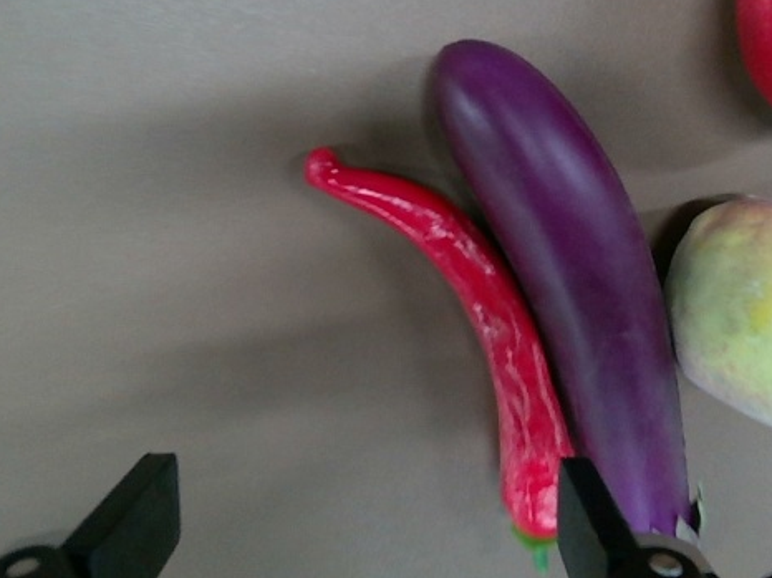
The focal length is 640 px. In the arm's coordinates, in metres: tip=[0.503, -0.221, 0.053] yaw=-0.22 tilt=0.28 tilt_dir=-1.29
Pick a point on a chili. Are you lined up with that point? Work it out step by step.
Chili: pixel (482, 303)
Where the gripper would land: (356, 349)
Offset right in the image: about 0.040 m
Offset up in the image: about 0.022 m
Image right, in the arm's axes = (cos(yaw), sin(yaw)) = (cos(-0.22), sin(-0.22)) = (0.976, -0.218)
Image up, in the arm's axes = (-sin(yaw), cos(yaw)) = (0.218, 0.976)
Move = offset right * image right + offset up * image up = 0.040 * (0.976, -0.218) + 0.022 * (0.218, 0.976) = (0.044, 0.013) m
Goal = tip + move = (0.503, -0.221) + (0.044, 0.013) = (0.547, -0.208) m
Length of the move = sqrt(0.044^2 + 0.013^2) = 0.046 m
Lined up (within 0.02 m)? 0.046 >= 0.02, so no
